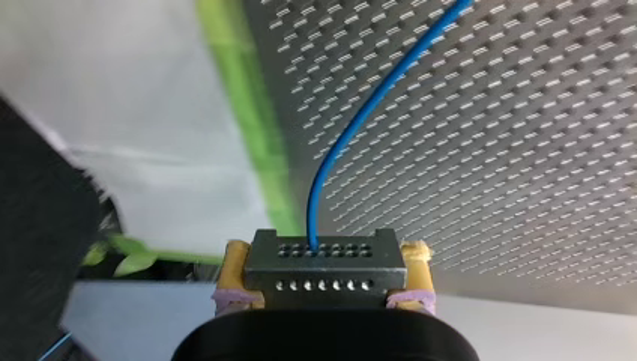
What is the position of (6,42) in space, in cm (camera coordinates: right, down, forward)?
(-31.1, -14.9, 44.8)

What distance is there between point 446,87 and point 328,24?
10.4 centimetres

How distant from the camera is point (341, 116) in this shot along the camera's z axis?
0.403 metres

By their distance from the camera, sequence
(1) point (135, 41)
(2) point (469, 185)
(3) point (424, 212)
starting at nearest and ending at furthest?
(1) point (135, 41)
(2) point (469, 185)
(3) point (424, 212)

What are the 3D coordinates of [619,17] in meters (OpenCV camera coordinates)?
(0.190, -0.112, 0.286)

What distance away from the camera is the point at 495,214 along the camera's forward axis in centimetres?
45.2

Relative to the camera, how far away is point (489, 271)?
526 mm

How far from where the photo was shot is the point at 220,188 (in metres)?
0.533

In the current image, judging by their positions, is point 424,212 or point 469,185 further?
point 424,212

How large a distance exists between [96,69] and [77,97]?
0.065 metres

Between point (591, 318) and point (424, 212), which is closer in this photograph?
point (424, 212)

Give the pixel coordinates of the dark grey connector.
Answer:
[316, 266]

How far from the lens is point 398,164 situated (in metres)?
0.431

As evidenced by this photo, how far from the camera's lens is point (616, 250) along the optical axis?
448mm

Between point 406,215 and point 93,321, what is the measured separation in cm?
61.7

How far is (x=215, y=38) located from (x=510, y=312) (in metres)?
0.479

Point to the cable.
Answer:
(353, 128)

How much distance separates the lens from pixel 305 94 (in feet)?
1.287

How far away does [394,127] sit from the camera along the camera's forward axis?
0.397m
